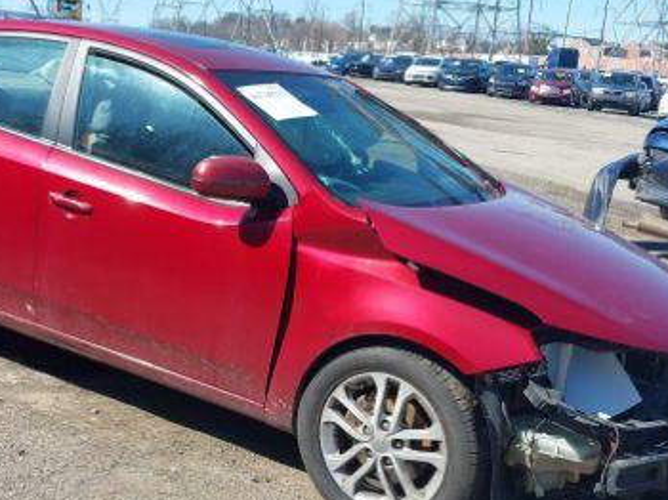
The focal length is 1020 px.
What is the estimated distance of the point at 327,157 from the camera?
4066 mm

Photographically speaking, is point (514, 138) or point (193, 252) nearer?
point (193, 252)

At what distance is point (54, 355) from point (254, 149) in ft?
5.79

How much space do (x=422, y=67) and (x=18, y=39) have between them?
46626mm

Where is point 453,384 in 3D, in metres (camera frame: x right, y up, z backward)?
(0.40, -0.45, -3.43)

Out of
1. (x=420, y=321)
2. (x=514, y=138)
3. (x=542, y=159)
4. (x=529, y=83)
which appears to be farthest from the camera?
(x=529, y=83)

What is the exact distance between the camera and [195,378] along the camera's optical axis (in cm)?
395

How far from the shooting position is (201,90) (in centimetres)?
408

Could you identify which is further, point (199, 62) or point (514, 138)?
point (514, 138)

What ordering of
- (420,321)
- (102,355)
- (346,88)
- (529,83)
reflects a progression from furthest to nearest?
(529,83) > (346,88) > (102,355) > (420,321)

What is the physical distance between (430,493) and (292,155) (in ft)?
4.43

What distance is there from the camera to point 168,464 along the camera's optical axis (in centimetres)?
395

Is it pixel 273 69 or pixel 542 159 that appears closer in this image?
pixel 273 69

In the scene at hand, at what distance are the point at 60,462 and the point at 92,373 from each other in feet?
3.28

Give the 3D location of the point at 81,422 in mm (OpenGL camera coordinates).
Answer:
(-1065, -728, -4216)

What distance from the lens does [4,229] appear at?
14.1 ft

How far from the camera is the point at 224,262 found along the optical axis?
379 centimetres

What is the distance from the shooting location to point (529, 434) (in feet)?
11.2

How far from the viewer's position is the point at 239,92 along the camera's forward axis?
4.09m

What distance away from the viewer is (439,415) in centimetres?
344

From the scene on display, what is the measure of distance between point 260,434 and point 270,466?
0.32 m

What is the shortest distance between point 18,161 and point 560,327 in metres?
2.33

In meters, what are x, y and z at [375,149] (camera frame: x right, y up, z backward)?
(0.17, 0.43, -4.43)
